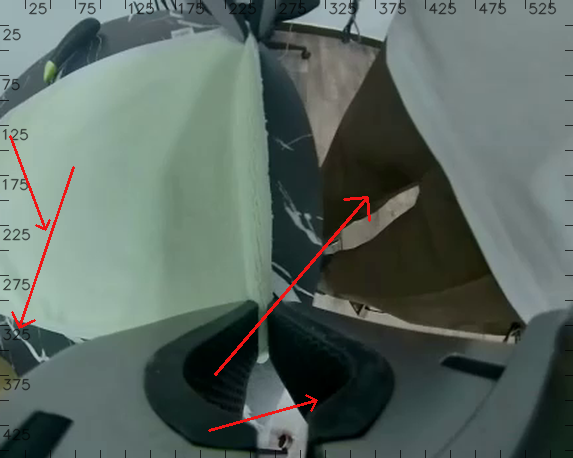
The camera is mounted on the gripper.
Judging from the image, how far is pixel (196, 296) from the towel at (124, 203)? 0.091 m.
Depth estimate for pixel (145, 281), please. 0.115 m.
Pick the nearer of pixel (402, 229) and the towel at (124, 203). The towel at (124, 203).
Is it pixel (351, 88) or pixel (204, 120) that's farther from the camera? Pixel (351, 88).
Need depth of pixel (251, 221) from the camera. 0.128 m.
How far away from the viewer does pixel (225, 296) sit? 0.121 m.
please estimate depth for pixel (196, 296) 0.119 m.
